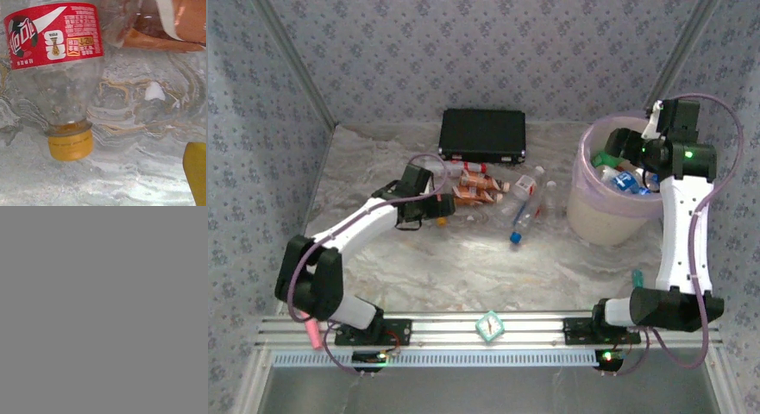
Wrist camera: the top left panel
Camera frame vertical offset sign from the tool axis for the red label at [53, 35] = up
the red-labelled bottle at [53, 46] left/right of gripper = left
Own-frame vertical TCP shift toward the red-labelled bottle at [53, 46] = up
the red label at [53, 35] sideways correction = 1.4 centimetres left
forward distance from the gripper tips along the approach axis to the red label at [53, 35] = 4.5 centimetres
